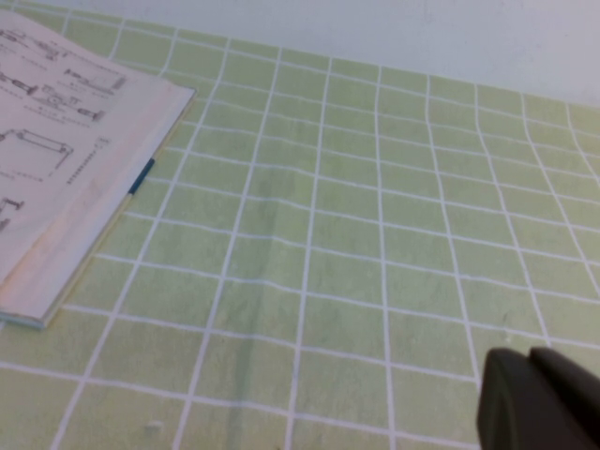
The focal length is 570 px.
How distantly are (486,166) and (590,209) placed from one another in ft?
0.28

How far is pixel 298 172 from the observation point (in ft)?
1.37

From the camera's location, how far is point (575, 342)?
341 millimetres

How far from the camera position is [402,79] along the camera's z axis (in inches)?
21.62

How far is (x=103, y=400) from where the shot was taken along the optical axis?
10.16 inches

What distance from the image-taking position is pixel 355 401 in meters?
0.28

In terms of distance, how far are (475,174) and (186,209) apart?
237mm

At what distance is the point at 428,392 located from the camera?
0.967ft

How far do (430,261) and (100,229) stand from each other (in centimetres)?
20.7

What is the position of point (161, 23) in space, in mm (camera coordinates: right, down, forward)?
(-127, -200, 534)

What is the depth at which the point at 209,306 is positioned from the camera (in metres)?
0.31

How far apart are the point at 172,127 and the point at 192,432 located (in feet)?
0.82

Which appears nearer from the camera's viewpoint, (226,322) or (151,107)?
(226,322)

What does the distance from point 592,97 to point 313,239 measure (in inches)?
15.13

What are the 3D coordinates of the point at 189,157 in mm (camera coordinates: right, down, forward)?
(-77, -57, 408)

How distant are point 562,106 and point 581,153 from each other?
0.08 metres

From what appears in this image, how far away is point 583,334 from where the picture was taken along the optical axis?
0.35 metres

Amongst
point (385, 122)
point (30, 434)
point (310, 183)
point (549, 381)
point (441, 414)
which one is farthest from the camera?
point (385, 122)

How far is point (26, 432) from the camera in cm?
24.1

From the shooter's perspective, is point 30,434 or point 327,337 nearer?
point 30,434

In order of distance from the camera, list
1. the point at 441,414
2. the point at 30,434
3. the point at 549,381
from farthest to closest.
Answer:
the point at 441,414 → the point at 30,434 → the point at 549,381

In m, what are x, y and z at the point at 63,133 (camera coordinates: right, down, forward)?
(-0.159, -0.071, 0.389)

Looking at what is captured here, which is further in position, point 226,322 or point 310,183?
point 310,183
